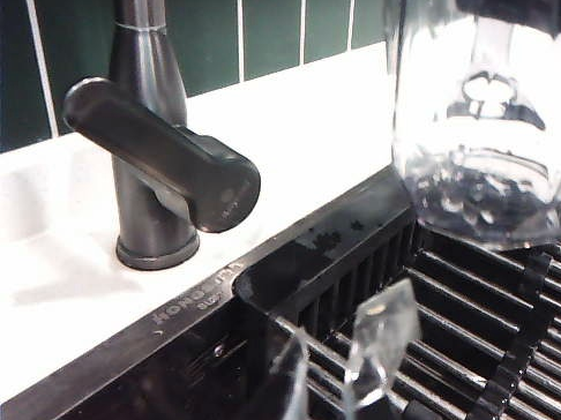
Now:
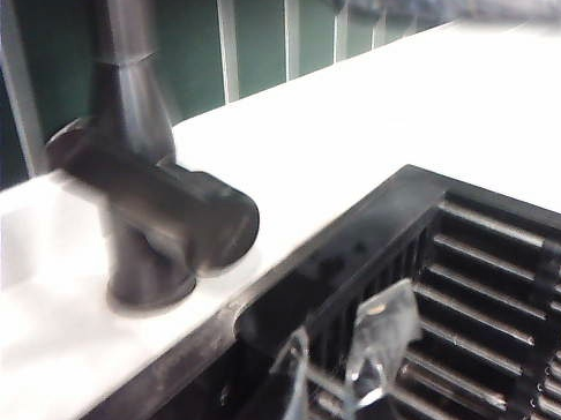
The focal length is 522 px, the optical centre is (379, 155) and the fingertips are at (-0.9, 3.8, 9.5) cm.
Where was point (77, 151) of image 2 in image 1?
[96, 103]
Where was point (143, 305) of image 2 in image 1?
[149, 259]
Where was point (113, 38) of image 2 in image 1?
[135, 7]
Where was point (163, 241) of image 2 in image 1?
[170, 195]
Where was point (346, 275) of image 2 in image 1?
[343, 249]
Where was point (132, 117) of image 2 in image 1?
[148, 79]
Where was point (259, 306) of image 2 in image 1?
[257, 268]
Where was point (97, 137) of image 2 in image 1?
[115, 91]
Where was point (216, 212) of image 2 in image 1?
[220, 172]
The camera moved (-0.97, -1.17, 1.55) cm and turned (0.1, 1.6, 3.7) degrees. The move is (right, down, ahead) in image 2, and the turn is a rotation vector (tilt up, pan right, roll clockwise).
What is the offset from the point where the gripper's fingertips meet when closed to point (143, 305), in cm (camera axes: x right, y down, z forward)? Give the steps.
Same point in image 1: (149, 259)
Lens distortion: small
With the camera's turn undone = (149, 259) rotated by (-0.1, -1.6, -3.7) degrees = (139, 277)
Shift in y = 277 - 305 = -28 px
Pixels from centre = 277 - 155 = 122 px
Depth = (focal length × move down - pixels from centre × move ahead) / shift = (522 × (-1.17) - 122 × 1.55) / (-28) = (-610.74 - 189.1) / (-28) = -799.84 / (-28) = 28.6 cm
Right of the camera ≈ -12.8 cm
Down from the camera ≈ 8.1 cm
From the fingertips = (right, down, depth) - fingertips = (-12.8, 8.1, 28.6) - (-0.9, 3.8, 9.5) = (-11.9, 4.3, 19.1) cm
Between the fingers? no
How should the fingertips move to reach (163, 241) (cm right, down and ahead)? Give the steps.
Same point in image 1: (170, 195)
Lens distortion: small
With the camera's turn undone = (170, 195) rotated by (-0.1, -1.6, -3.7) degrees = (156, 210)
Shift in y = 210 - 241 = -31 px
Pixels from centre = 210 - 155 = 55 px
Depth = (focal length × move down - pixels from centre × move ahead) / shift = (522 × (-1.17) - 55 × 1.55) / (-31) = (-610.74 - 85.25) / (-31) = -695.99 / (-31) = 22.5 cm
Right of the camera = (x - centre x) × depth / focal length = (163 - 379) × 22.5 / 522 = -9.3 cm
Down from the camera = (y - centre y) × depth / focal length = (241 - 155) × 22.5 / 522 = 3.7 cm
From the fingertips = (right, down, depth) - fingertips = (-9.3, 3.7, 22.5) - (-0.9, 3.8, 9.5) = (-8.4, -0.1, 13.0) cm
Between the fingers? no
